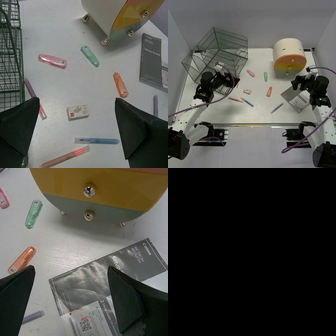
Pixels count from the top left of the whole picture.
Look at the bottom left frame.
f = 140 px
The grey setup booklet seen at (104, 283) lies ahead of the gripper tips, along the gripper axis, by 58mm.
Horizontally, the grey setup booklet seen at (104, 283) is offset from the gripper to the right.
